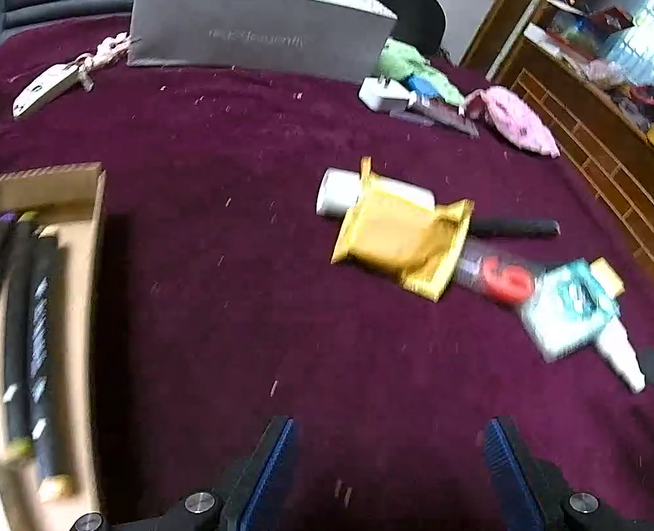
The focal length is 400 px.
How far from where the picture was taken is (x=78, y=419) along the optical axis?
145 millimetres

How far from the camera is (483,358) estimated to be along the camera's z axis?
23.2 cm

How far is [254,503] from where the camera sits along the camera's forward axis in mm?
73

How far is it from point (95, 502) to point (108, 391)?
0.214 ft

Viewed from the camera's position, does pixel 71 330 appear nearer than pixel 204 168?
Yes

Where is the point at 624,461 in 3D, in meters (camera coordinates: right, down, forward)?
(0.212, 0.137, 0.201)

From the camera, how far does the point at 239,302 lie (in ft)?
0.700

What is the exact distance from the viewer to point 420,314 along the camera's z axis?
0.242 meters

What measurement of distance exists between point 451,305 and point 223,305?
14.6 cm

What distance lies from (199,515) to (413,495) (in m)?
0.132

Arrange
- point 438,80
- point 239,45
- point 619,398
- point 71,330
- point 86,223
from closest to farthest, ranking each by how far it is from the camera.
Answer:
point 71,330
point 86,223
point 619,398
point 239,45
point 438,80

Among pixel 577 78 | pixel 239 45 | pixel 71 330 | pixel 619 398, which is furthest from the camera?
pixel 577 78

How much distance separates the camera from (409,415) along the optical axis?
0.634 feet

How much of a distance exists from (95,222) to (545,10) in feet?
4.732

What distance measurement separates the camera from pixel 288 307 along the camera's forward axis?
8.64 inches

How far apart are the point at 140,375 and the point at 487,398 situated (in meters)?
0.192

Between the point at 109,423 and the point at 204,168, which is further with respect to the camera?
the point at 204,168

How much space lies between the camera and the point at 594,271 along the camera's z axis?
28.9 cm

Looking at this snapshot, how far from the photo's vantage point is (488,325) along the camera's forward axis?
0.252 m

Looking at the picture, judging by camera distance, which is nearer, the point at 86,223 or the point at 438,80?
the point at 86,223

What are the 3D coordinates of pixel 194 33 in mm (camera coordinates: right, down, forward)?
(-146, -246, 352)

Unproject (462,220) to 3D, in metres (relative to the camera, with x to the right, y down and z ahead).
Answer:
(0.088, -0.031, 0.250)

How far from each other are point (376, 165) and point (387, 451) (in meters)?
0.242
